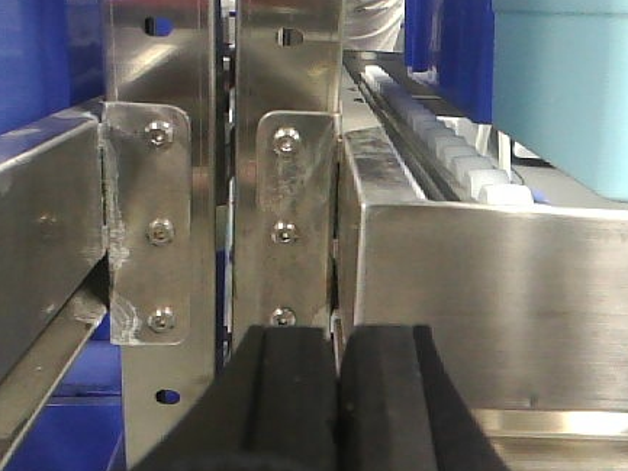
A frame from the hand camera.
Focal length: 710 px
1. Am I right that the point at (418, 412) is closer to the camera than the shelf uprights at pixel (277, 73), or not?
yes
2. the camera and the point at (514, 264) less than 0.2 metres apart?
no
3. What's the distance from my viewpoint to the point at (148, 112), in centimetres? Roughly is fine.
33 centimetres
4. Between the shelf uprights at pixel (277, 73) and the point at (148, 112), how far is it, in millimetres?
62 millimetres
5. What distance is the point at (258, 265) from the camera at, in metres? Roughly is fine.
0.36 metres
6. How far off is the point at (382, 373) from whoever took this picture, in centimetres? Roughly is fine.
10 centimetres
